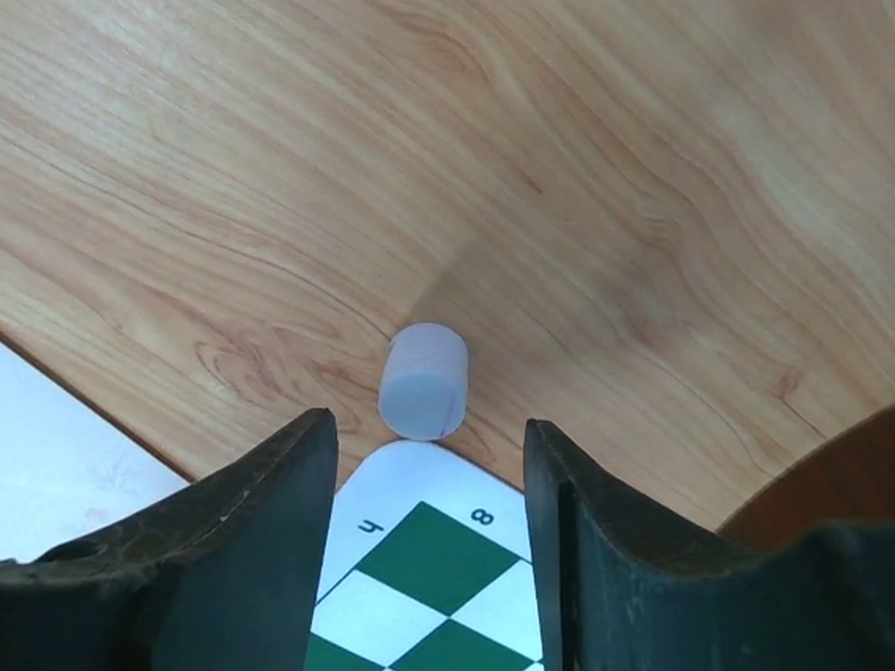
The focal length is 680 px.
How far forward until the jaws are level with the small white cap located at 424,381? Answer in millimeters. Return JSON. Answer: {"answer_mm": 7}
